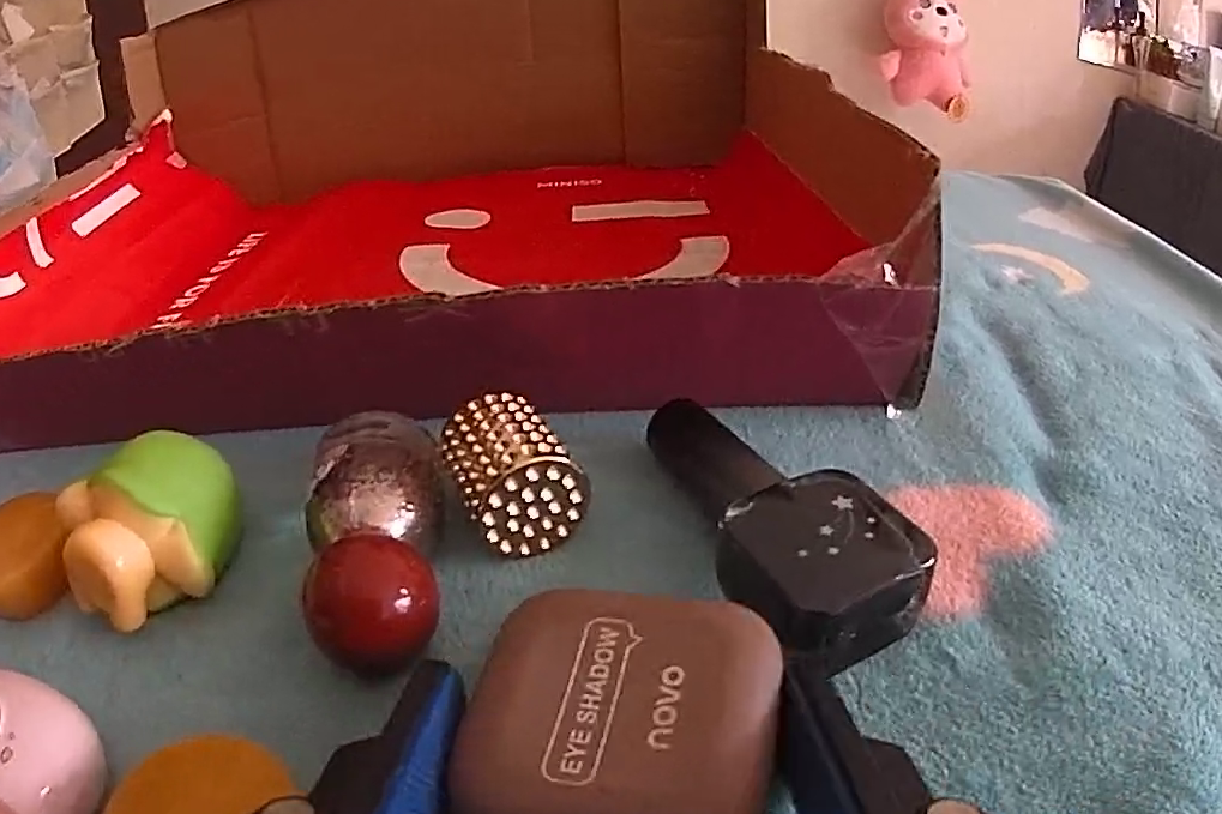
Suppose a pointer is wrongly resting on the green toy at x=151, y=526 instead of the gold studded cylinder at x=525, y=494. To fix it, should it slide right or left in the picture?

Right.

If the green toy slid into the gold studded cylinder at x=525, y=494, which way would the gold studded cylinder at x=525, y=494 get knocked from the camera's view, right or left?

Right.

